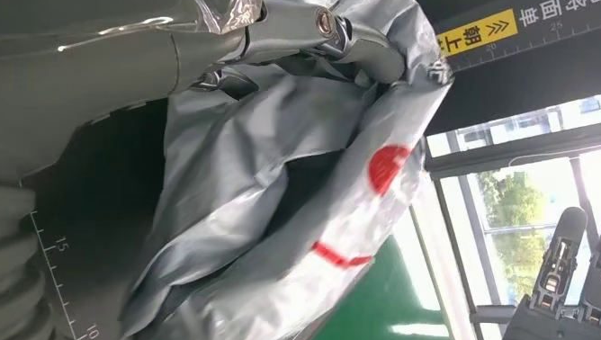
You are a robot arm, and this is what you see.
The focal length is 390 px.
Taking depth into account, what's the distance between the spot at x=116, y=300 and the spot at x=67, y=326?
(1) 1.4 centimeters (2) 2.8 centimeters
2
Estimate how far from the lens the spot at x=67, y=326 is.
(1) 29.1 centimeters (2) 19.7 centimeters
2
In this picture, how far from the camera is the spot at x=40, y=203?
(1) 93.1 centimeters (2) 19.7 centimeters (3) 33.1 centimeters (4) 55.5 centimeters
2
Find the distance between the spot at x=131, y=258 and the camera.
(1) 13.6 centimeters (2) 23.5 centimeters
2
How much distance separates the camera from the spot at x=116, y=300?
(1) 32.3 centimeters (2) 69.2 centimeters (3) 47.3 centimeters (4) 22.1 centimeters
4
